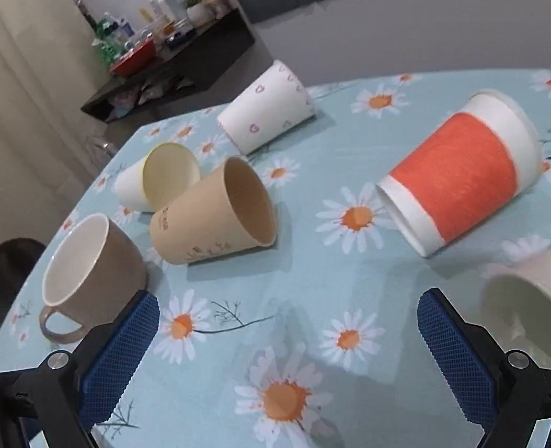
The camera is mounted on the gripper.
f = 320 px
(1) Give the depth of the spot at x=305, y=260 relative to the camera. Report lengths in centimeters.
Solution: 22.8 centimeters
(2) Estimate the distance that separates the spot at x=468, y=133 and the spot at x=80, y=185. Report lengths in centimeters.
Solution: 131.4 centimeters
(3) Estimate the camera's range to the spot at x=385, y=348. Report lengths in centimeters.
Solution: 16.4 centimeters
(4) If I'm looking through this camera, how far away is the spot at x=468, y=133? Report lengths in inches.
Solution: 5.8 inches
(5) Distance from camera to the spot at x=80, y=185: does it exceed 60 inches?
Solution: no
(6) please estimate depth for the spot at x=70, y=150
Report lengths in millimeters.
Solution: 1052 millimeters
